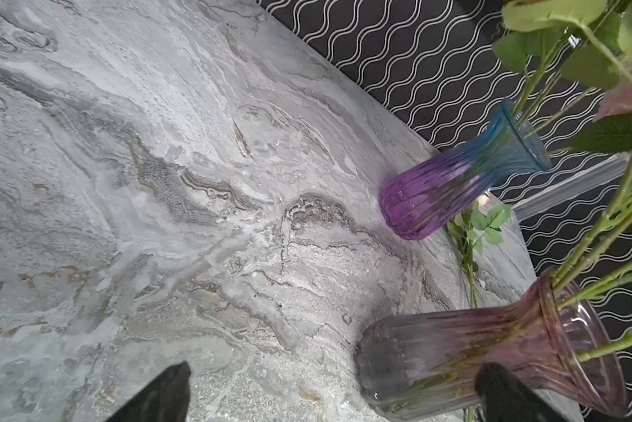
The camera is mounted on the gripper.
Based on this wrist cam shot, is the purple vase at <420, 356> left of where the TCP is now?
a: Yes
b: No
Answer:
b
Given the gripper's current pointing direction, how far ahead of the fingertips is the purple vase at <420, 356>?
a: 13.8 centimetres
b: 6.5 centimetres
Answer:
a
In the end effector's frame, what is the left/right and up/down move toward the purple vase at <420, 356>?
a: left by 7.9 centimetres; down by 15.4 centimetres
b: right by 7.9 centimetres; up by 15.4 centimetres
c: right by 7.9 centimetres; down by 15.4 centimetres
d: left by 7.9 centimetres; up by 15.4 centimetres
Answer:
c
